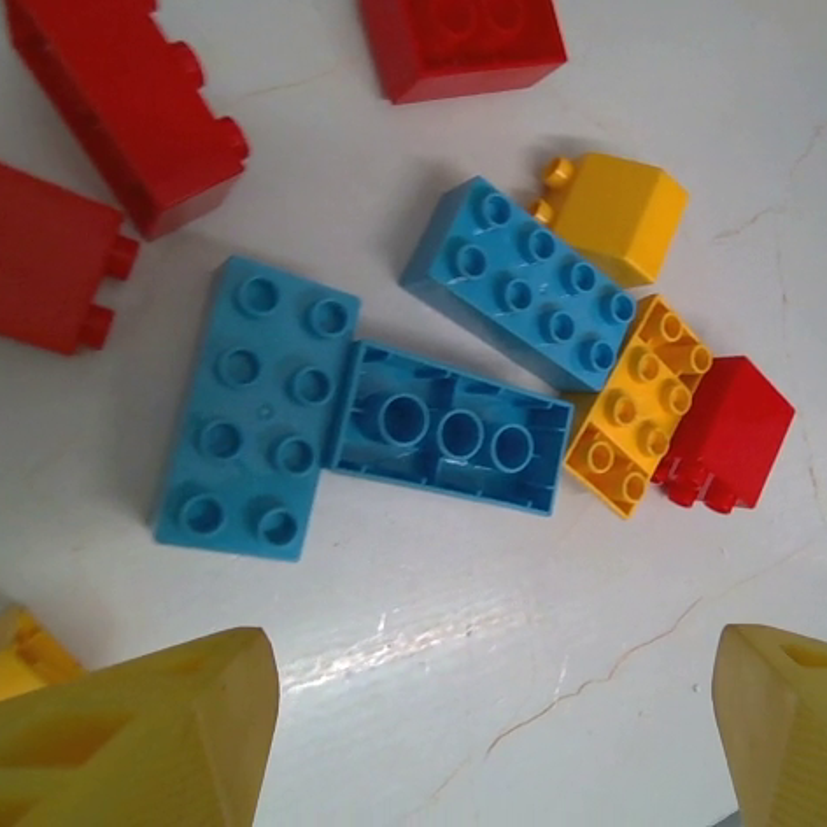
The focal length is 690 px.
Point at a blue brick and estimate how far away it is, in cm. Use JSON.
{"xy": [258, 424], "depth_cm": 15.0}
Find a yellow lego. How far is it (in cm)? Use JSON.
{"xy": [615, 209], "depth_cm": 19.5}
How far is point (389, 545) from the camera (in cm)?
18.8
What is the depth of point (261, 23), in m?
0.170
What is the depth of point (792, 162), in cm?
27.7
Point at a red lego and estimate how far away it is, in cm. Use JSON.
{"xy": [121, 83], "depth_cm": 12.7}
